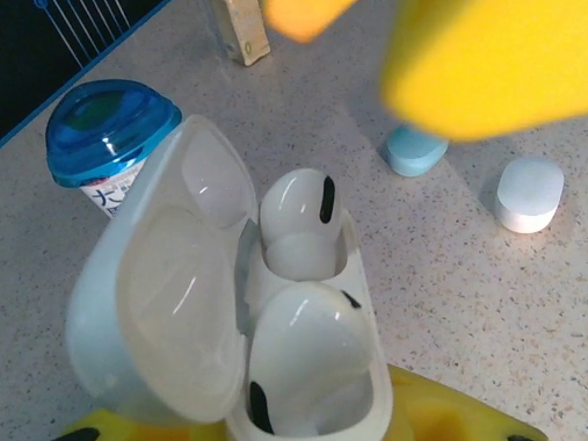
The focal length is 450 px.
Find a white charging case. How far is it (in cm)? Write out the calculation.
Position in the image: (531, 183)
Endpoints: (519, 233), (538, 158)
Size in pixels = sqrt((538 - 519)^2 + (233 - 158)^2) = 77 px
Physical size ≈ 5.8 cm
Distance = focal length * physical size / size in pixels = 450 * 5.8 / 77 = 33.9 cm
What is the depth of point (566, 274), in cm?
29.3
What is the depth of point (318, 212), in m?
0.08
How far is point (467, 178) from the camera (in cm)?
36.2
